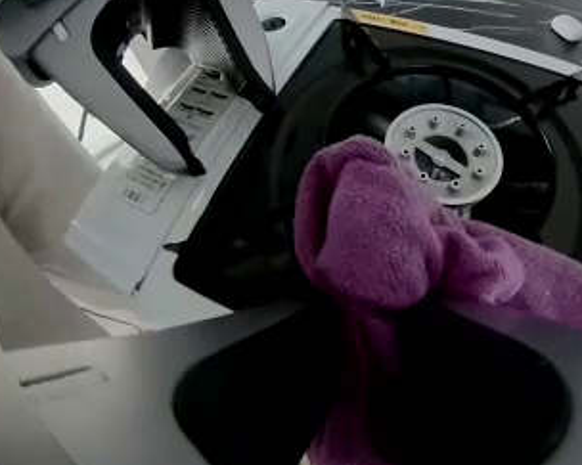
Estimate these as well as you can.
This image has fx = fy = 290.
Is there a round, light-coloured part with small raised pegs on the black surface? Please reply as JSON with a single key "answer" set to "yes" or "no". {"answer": "yes"}
i need the depth for the surface at [475, 257] 8.9 cm
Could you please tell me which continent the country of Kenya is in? Kenya is in Africa.
If I'm looking through this camera, how far away is the surface at [213, 8]? 12.6 cm
Is the cloth at [376, 224] nearer to the point the photo was taken from than the spot at [443, 148]? Yes
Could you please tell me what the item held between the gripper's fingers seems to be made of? Soft, fluffy fabric
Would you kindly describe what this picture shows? A gripper is holding a purple cloth over a portable stove with a black top and a round, light-coloured centre.
Ranking the surface at [429, 66] and the surface at [316, 71] by distance from the camera, which comes out farther? The surface at [316, 71]
